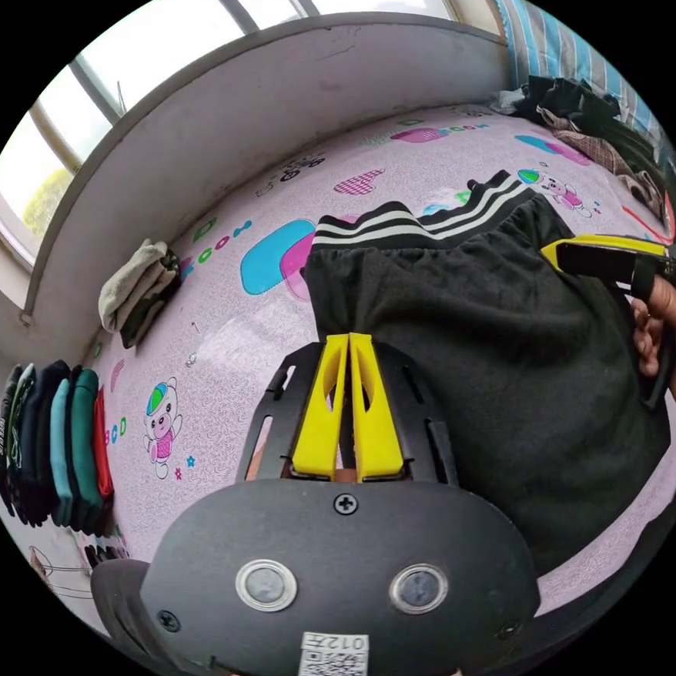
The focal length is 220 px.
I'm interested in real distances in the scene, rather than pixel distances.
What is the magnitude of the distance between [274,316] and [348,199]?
247mm

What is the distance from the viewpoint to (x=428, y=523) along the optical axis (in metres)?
0.04

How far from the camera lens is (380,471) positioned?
60mm

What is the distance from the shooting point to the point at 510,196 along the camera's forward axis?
0.18m

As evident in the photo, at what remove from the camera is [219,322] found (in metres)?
0.31

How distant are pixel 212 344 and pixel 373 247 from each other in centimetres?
25.9

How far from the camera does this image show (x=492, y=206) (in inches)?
7.85

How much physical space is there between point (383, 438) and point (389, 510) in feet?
0.09

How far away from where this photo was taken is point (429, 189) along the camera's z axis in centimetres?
28.8

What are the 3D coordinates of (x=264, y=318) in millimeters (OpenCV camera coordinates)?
(-97, -26, 275)

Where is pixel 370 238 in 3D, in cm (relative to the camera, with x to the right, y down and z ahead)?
(3.5, -10.8, 21.9)

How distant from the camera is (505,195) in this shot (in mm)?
186

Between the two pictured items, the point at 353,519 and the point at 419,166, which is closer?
the point at 353,519

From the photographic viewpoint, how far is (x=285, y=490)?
0.05m

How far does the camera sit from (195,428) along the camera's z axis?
9.34 inches

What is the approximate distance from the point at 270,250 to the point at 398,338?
283 mm

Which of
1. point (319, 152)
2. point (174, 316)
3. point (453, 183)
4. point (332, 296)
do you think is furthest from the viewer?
point (319, 152)

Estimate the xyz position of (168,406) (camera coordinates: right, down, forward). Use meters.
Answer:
(-0.274, 0.109, 0.274)

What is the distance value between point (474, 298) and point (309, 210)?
334 millimetres

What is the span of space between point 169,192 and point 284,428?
0.91 m

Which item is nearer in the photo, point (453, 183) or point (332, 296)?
point (332, 296)

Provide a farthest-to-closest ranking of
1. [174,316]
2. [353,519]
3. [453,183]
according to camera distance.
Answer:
[174,316]
[453,183]
[353,519]

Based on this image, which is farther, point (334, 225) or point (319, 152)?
point (319, 152)
